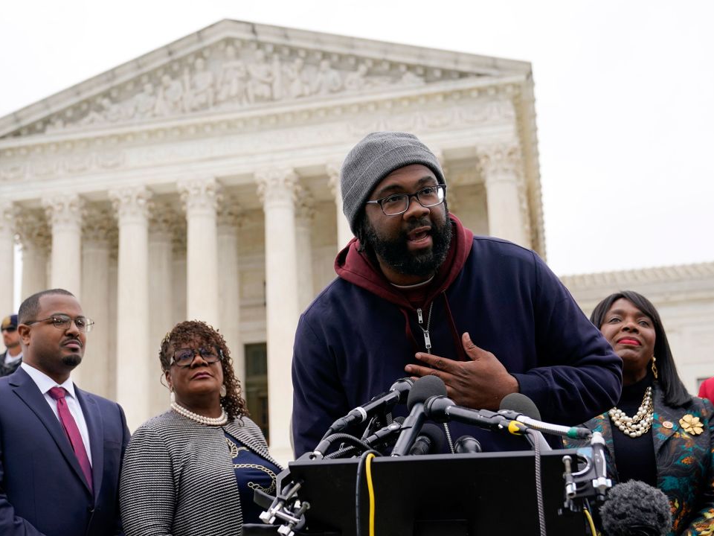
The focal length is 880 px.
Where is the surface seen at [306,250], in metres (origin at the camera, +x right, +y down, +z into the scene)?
(-2.03, -0.71, 35.72)

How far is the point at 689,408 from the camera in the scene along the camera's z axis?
5.65 meters

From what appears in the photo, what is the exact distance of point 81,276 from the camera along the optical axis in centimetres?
3790

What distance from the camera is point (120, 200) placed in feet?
113

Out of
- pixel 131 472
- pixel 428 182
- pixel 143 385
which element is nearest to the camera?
pixel 428 182

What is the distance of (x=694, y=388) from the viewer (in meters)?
36.8

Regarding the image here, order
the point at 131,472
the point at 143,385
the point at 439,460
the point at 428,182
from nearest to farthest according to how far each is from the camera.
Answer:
the point at 439,460, the point at 428,182, the point at 131,472, the point at 143,385

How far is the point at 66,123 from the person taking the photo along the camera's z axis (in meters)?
36.0

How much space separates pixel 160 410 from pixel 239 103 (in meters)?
12.3

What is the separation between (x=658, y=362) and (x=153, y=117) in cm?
3132

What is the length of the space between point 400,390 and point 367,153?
3.15 ft

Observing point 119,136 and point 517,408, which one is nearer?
point 517,408

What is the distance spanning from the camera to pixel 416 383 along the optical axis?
9.21ft

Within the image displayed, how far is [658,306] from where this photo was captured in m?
37.4

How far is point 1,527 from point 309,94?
98.2 feet

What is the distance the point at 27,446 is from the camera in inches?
228

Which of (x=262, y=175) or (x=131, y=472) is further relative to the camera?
(x=262, y=175)

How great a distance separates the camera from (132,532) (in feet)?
19.1

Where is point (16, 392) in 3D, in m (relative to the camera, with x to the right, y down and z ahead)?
(-2.31, 0.85, 6.01)

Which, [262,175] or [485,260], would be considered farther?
[262,175]

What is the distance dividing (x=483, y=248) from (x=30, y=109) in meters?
35.5

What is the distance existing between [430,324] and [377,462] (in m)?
1.06

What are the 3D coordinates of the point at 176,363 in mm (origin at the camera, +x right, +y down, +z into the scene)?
(-1321, 700, 6479)
